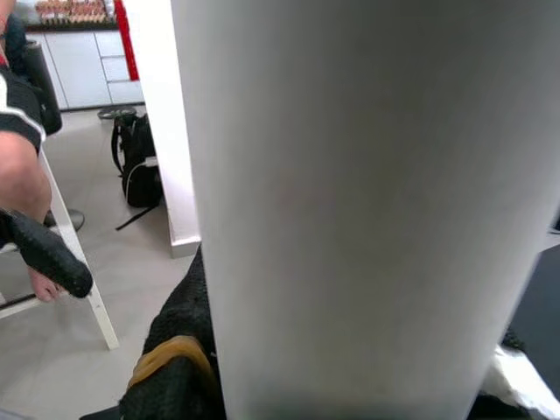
estimated depth of the surface at (510, 137): 5.1 cm
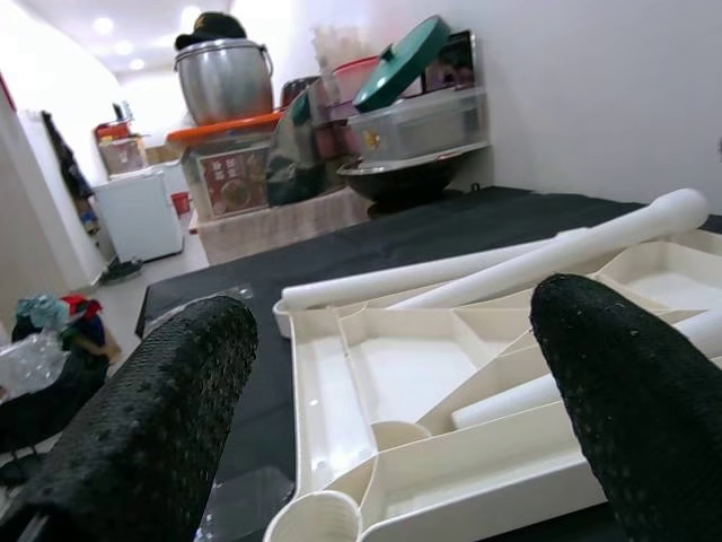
estimated depth of the surface at (209, 282): 80.8 cm
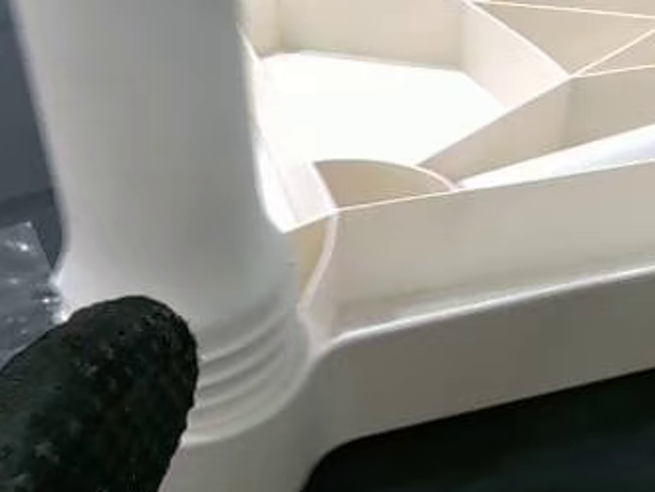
estimated depth of the surface at (322, 459): 18.5 cm
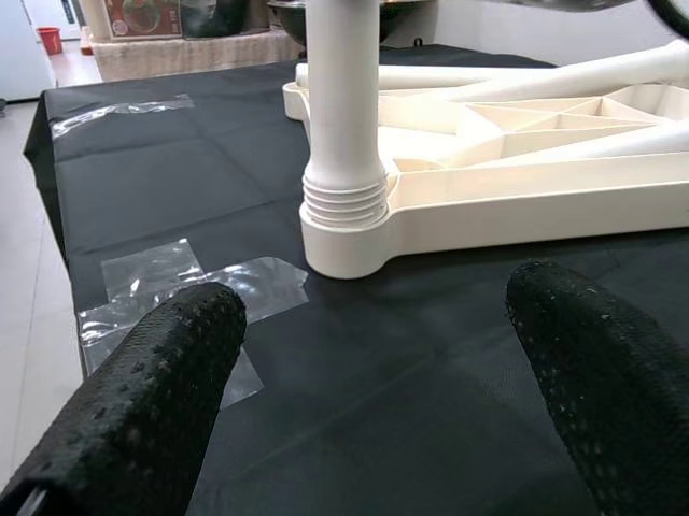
estimated depth of the surface at (79, 154): 42.9 cm
